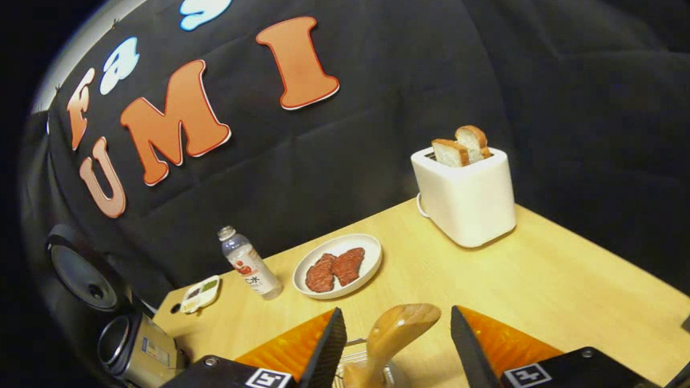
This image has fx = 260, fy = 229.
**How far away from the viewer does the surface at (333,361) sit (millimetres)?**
111

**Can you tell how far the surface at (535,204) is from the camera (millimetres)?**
662

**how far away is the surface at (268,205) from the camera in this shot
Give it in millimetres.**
732

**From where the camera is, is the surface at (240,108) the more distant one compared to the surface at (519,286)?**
Yes

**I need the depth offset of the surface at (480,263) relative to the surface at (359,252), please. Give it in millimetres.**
-188

